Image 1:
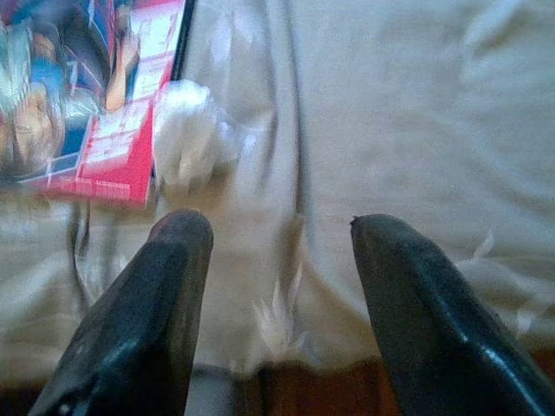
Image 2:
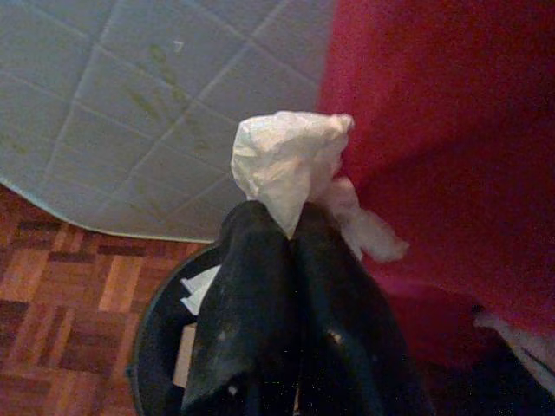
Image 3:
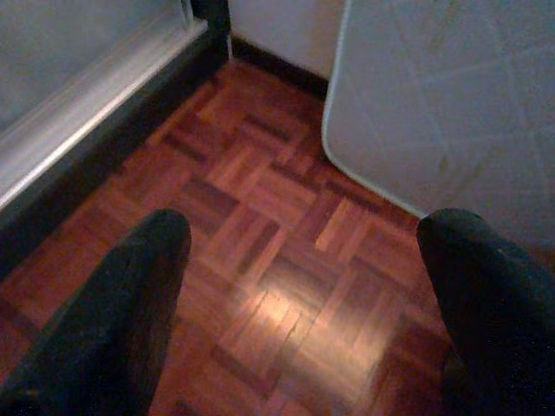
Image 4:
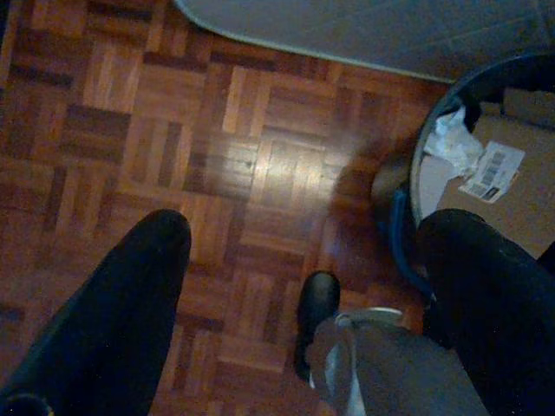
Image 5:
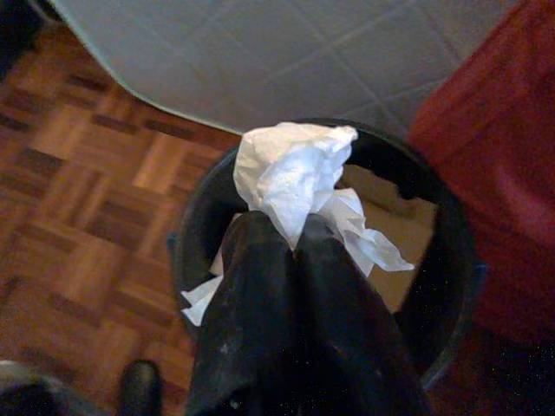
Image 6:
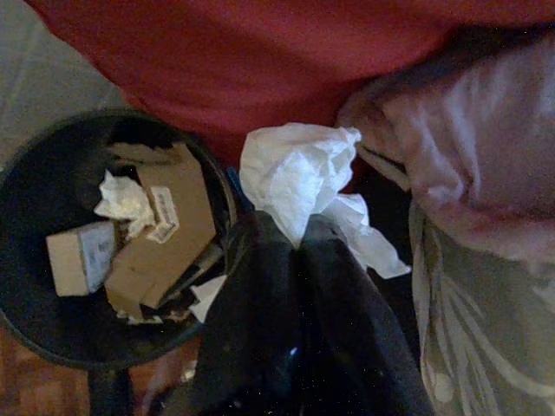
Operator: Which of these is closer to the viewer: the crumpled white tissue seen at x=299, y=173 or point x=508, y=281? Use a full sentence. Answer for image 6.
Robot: The nearer to the camera, of the crumpled white tissue seen at x=299, y=173 and point x=508, y=281, is the crumpled white tissue seen at x=299, y=173.
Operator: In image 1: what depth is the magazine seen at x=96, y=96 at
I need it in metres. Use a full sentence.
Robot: The magazine seen at x=96, y=96 appears at a camera distance of 0.245 meters.
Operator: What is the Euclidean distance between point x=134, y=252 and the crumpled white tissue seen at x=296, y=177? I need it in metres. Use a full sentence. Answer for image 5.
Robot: Measured in 3D, the distance from point x=134, y=252 to the crumpled white tissue seen at x=296, y=177 is 0.640 meters.
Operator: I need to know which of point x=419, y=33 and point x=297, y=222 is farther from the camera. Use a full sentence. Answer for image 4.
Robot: Between point x=419, y=33 and point x=297, y=222, the object deeper in the scene is point x=297, y=222.
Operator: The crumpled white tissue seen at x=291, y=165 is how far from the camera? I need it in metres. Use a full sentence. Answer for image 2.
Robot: The crumpled white tissue seen at x=291, y=165 lies at roughly 0.079 meters from the camera.
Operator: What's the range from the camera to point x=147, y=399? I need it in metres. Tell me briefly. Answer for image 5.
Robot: Measured from the camera, point x=147, y=399 is 0.550 meters away.
